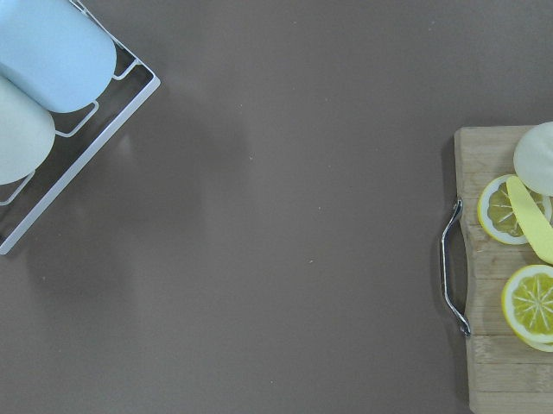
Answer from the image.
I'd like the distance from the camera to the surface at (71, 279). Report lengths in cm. Approximately 37.5 cm.
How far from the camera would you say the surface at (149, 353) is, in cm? Approximately 36.1 cm.
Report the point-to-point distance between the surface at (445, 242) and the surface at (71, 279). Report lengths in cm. Approximately 34.1 cm.
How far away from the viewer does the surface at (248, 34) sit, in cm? Approximately 38.8 cm.
